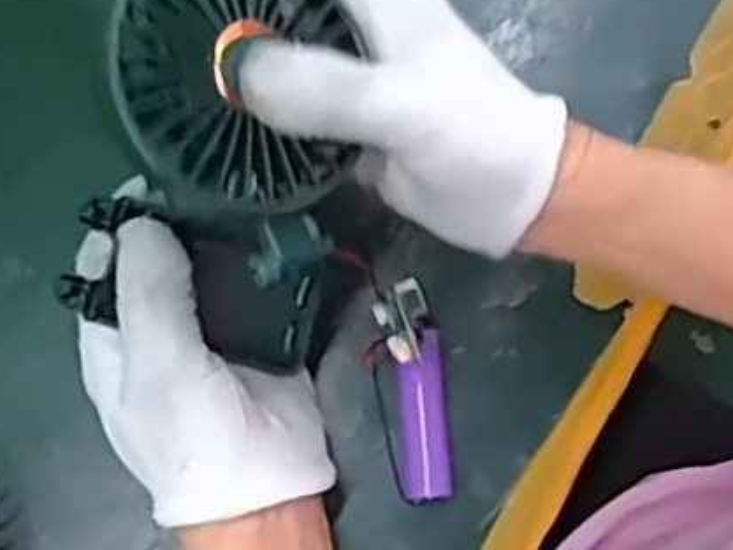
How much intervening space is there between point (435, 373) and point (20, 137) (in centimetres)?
20.1

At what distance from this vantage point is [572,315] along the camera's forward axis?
1.454 feet

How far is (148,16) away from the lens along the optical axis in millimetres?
325

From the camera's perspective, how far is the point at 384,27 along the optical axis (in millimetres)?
355

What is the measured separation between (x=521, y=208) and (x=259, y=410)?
114mm

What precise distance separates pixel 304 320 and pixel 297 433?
0.045 m

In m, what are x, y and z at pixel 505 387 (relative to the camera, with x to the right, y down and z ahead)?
(0.056, 0.046, 0.433)

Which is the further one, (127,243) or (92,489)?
(92,489)

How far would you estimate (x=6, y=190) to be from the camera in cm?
45.2

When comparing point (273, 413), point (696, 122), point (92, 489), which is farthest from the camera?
point (696, 122)

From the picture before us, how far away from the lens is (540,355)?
43.7 centimetres

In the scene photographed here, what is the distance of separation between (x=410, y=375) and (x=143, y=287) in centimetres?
11.4

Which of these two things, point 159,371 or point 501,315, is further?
point 501,315

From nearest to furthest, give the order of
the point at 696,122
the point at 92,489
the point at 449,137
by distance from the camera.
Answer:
the point at 449,137 < the point at 92,489 < the point at 696,122

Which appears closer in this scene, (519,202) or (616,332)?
(519,202)

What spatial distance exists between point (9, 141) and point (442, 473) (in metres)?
0.227

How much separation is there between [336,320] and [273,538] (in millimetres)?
104

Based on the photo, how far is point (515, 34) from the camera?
473 mm

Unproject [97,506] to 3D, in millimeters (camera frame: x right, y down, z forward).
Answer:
(-104, 90, 418)

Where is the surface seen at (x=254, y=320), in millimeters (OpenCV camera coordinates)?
(-42, 17, 402)

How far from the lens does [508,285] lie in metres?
0.444

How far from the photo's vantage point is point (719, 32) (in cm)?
47.7

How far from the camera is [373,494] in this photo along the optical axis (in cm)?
42.7
